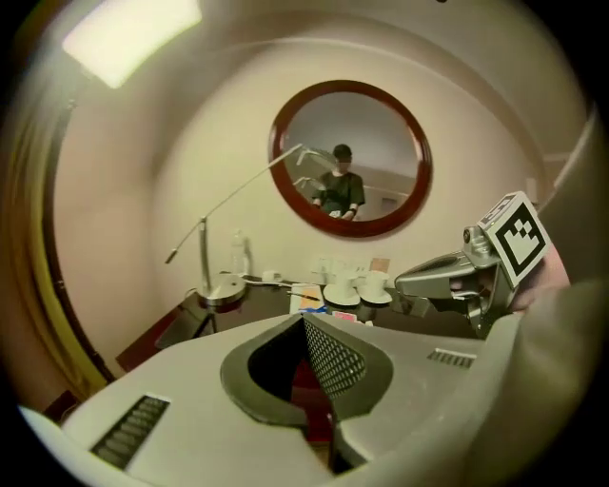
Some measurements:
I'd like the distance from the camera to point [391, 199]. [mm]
It's roughly 581 mm from the lens.
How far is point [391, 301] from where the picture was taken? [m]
It's roughly 0.53 m from the lens.
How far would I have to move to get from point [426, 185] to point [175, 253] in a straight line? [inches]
Somewhere around 45 in.
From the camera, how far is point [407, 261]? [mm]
636 mm, roughly.
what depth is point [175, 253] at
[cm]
Looks like 43 cm.
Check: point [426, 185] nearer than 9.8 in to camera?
No
